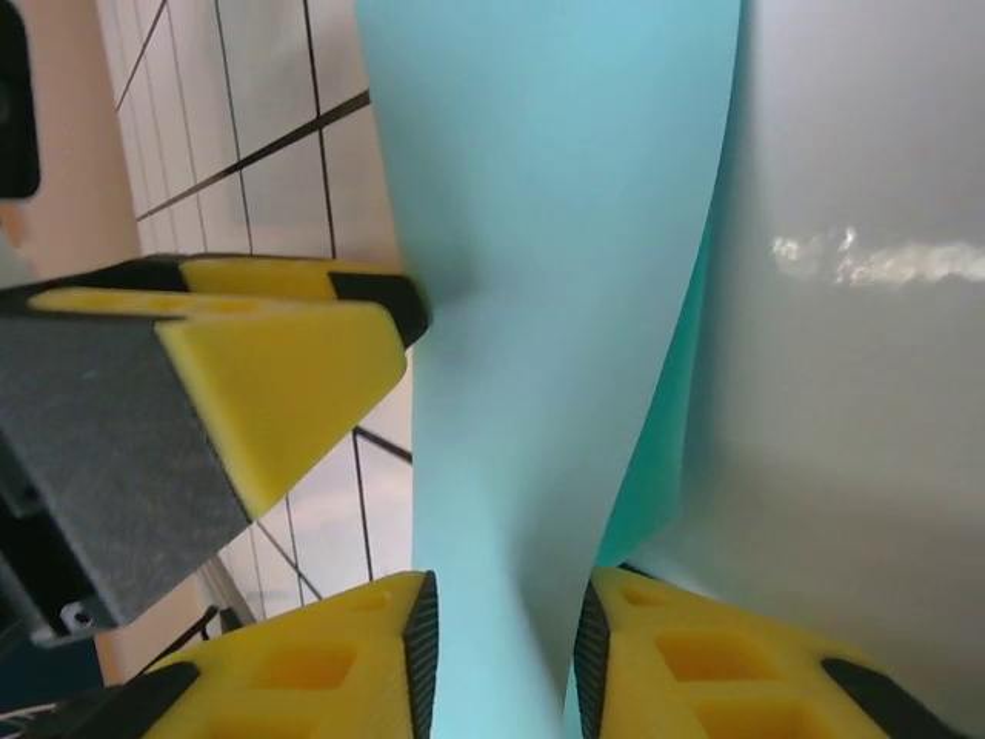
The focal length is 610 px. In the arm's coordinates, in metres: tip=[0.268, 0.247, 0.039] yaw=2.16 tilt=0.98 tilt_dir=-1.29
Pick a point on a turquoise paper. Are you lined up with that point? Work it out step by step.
Turquoise paper: at (551, 130)
Where the gripper would land, going straight down: (625, 550)
Error right in the image ~ -0.018 m
Error up in the image ~ 0.074 m
Image right, in the arm's axes = (cos(yaw), sin(yaw)) = (cos(2.16), sin(2.16)) = (-0.556, 0.831)
Image up, in the arm's axes = (-sin(yaw), cos(yaw)) = (-0.831, -0.556)
Move = error right * image right + error up * image up = -0.018 * (-0.556, 0.831) + 0.074 * (-0.831, -0.556) = (-0.051, -0.056) m
Goal = tip + move = (0.268, 0.247) + (-0.051, -0.056) = (0.217, 0.191) m
Distance to move = sqrt((-0.051)**2 + (-0.056)**2) = 0.076 m
Lined up (within 0.02 m)? 0.076 >= 0.02, so no
